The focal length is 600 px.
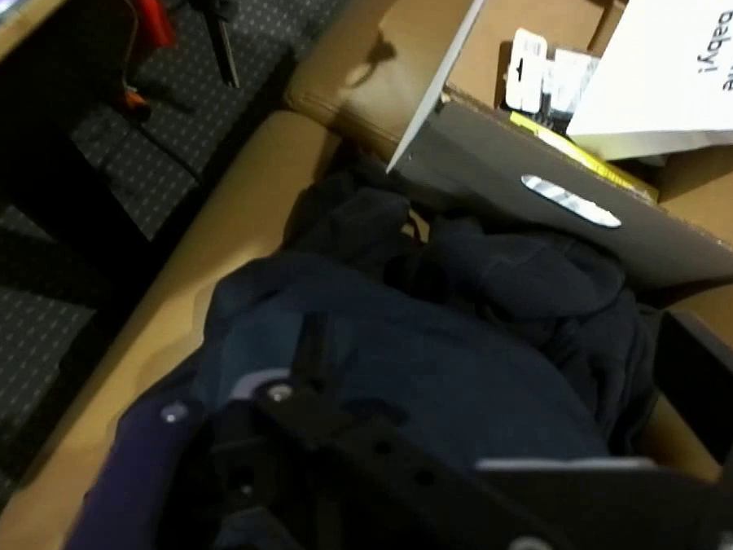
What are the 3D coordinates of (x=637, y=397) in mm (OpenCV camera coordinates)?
(242, 109, 524)

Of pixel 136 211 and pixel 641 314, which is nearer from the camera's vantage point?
pixel 641 314

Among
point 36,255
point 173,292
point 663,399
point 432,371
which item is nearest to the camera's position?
point 432,371

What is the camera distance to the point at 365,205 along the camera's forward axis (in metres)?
0.613

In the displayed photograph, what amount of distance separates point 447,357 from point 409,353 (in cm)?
2.7

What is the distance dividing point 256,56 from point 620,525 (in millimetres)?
1369

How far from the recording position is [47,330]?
112.5 centimetres

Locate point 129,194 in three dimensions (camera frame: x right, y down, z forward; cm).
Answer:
(-47.1, -16.1, 121.3)

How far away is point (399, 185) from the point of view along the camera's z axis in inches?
25.87

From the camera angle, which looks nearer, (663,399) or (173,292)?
(663,399)

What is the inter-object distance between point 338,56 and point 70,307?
0.720m

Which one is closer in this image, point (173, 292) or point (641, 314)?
point (641, 314)

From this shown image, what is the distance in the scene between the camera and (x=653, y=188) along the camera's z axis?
70.4 centimetres

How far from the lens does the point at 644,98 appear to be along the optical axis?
0.662 m

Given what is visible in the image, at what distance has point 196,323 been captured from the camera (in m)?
0.656

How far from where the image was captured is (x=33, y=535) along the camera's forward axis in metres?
0.586

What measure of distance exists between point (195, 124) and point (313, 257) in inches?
33.36

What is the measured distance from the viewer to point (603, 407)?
1.639 ft

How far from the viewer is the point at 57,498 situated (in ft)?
1.975

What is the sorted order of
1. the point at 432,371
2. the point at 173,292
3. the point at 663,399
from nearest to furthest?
the point at 432,371
the point at 663,399
the point at 173,292

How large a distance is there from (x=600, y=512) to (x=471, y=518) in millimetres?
24

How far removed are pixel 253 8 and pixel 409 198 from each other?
3.077 ft

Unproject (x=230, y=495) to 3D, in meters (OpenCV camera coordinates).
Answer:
(-0.026, 0.042, 0.115)
